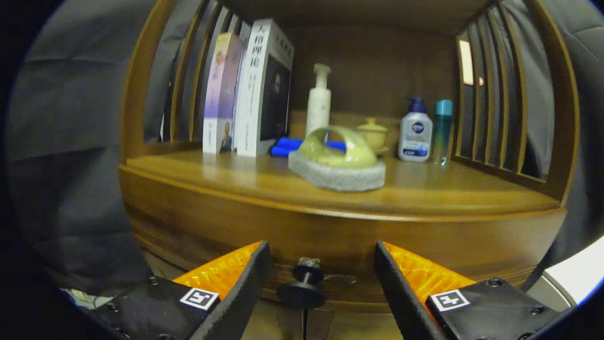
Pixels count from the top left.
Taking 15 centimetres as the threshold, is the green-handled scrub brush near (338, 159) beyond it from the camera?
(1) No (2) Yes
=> (2) Yes
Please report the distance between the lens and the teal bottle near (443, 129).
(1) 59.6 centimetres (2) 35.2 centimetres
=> (2) 35.2 centimetres
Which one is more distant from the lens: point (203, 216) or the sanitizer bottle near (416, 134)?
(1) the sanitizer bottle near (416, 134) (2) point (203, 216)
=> (1) the sanitizer bottle near (416, 134)
